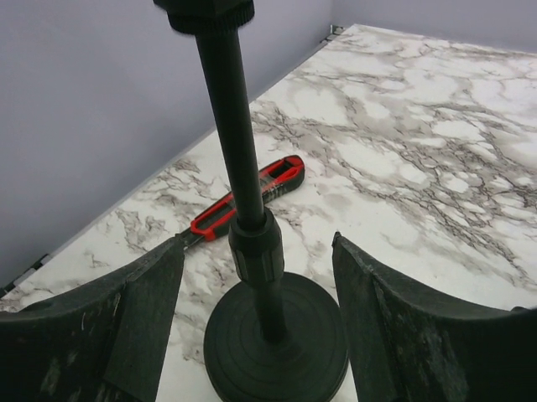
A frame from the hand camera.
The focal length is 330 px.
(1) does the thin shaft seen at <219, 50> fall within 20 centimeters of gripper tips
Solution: yes
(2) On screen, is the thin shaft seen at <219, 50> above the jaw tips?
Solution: yes
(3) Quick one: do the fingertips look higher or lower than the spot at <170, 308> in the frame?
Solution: higher
